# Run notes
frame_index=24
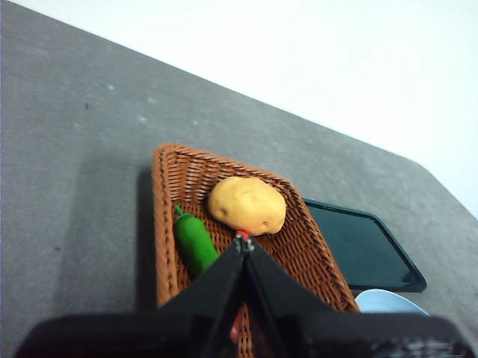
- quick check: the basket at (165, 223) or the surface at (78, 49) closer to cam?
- the basket at (165, 223)
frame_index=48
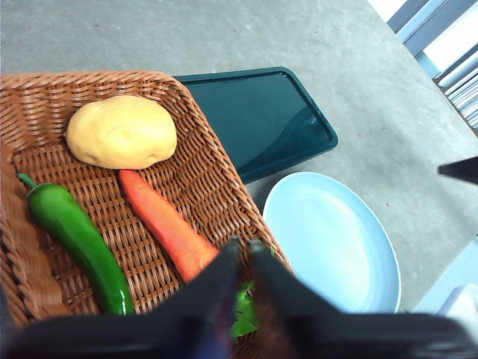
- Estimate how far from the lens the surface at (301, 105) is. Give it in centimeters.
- 54.9 cm
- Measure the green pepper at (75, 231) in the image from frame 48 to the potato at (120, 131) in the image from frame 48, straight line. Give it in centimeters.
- 8.5 cm
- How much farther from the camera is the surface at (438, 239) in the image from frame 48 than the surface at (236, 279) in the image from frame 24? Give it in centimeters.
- 44.6 cm
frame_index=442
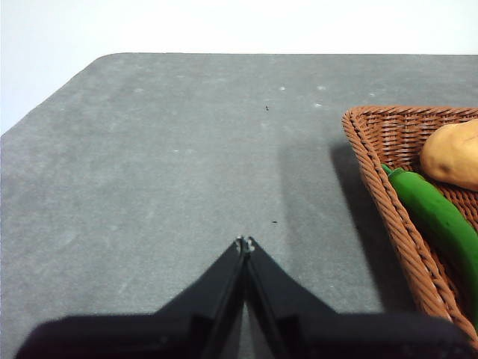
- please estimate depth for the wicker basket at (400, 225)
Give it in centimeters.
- 21.3 cm
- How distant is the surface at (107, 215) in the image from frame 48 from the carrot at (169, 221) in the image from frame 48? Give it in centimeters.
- 5.6 cm
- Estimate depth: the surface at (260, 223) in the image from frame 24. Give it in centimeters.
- 37.0 cm
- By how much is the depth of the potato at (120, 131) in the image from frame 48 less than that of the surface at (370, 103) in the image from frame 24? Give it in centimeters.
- 64.9 cm
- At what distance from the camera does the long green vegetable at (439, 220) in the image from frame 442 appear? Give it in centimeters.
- 25.1 cm
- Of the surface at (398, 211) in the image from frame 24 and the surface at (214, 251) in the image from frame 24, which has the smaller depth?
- the surface at (214, 251) in the image from frame 24
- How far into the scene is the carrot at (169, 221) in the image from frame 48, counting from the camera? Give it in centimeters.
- 29.0 cm
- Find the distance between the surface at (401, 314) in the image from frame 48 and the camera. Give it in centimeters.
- 5.7 cm
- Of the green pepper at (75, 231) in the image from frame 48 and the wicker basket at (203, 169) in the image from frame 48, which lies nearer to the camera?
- the green pepper
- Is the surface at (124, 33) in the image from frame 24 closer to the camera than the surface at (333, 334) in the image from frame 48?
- nope
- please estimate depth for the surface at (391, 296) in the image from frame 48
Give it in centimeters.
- 40.4 cm
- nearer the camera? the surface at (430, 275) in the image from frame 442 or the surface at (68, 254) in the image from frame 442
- the surface at (430, 275) in the image from frame 442
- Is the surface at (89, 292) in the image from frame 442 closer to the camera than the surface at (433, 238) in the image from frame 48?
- yep
